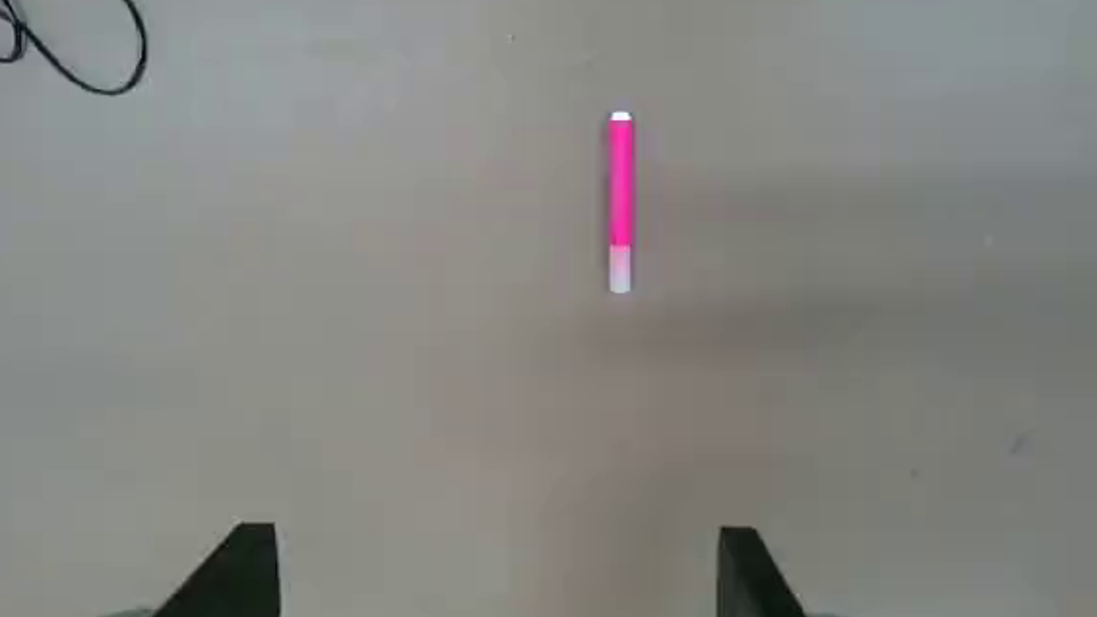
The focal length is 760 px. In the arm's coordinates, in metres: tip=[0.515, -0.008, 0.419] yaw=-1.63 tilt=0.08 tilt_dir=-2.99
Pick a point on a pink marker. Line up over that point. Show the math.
Pink marker: at (623, 123)
Spot straight below the gripper: (531, 249)
Error right in the image ≈ 0.067 m
Error up in the image ≈ 0.093 m
Image right, in the arm's axes = (cos(yaw), sin(yaw)) = (cos(-1.63), sin(-1.63)) = (-0.059, -0.998)
Image up, in the arm's axes = (-sin(yaw), cos(yaw)) = (0.998, -0.059)
Move = error right × image right + error up × image up = 0.067 × (-0.059, -0.998) + 0.093 × (0.998, -0.059) = (0.089, -0.072) m
New position = tip + move = (0.515, -0.008) + (0.089, -0.072) = (0.604, -0.080) m
Length of the move = √(0.089² + (-0.072)²) = 0.114 m
Lined up to begin with (within 0.02 m)? 0.114 ≥ 0.02, so no
